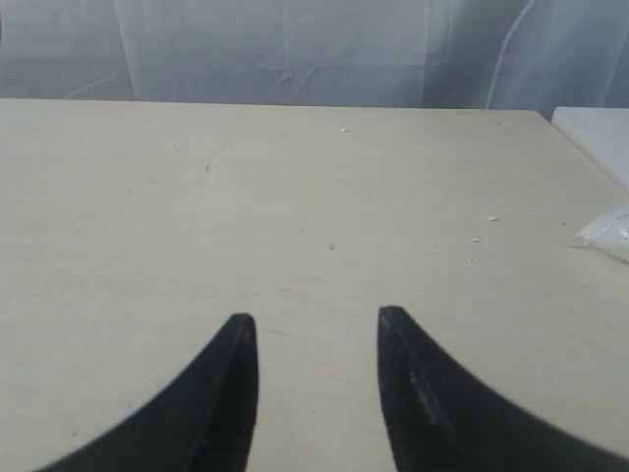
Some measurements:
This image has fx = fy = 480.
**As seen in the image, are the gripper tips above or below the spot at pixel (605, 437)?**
In the image, the gripper tips are above the spot at pixel (605, 437).

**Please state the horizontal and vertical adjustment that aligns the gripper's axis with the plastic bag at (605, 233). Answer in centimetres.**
The sideways and vertical offset from the gripper's axis to the plastic bag at (605, 233) is 22.4 cm right and 7.0 cm down.

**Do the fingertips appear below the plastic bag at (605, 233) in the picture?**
Yes.

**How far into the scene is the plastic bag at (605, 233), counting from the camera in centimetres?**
From the look of it, the plastic bag at (605, 233) is 37.1 cm from the camera.

